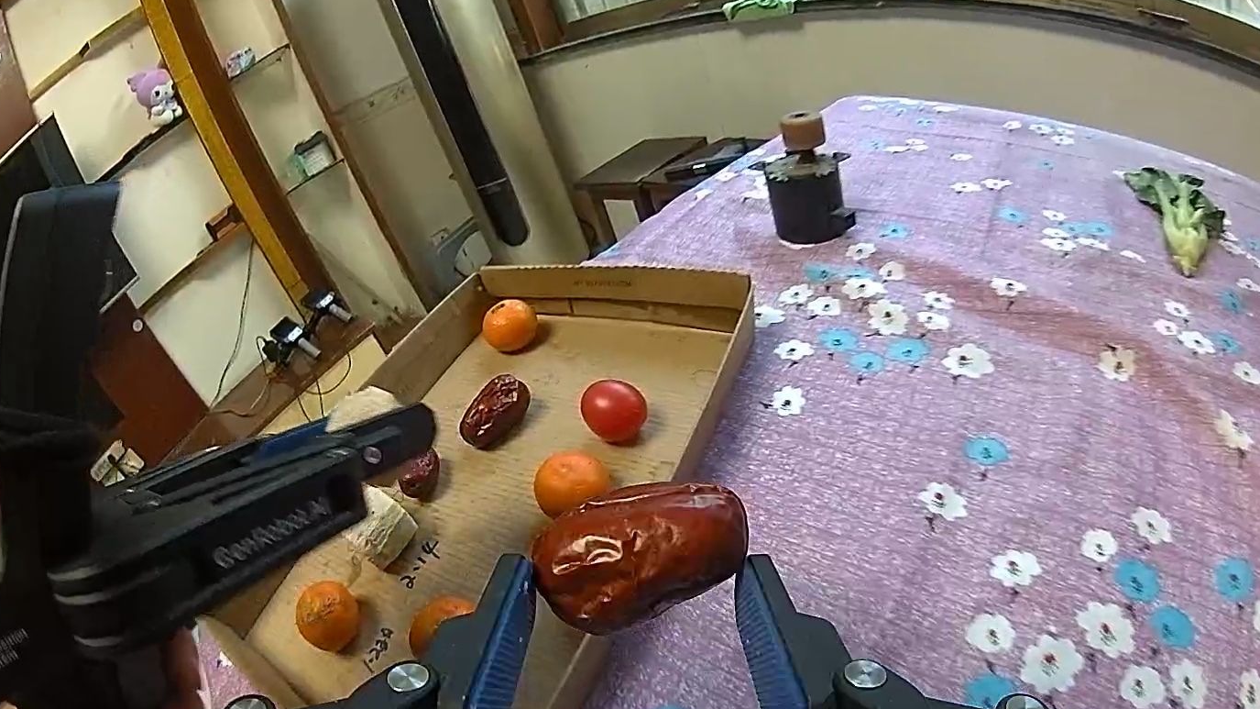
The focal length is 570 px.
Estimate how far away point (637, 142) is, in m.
1.77
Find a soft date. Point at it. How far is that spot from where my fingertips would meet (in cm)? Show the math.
Where the fingertips would meet: at (636, 579), depth ≈ 12.9 cm
Soft date: at (640, 556), depth ≈ 11.2 cm
Forward = object depth - fingertip depth = 11.2 - 12.9 = -1.7 cm
Right of the fingertips ≈ 0.1 cm
Down from the fingertips ≈ -1.0 cm
Distance = √(forward² + right² + down²) = √((-1.7)² + 0.1² + (-1.0)²) = 2.0 cm
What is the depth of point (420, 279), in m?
2.02
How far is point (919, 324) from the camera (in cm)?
28.6
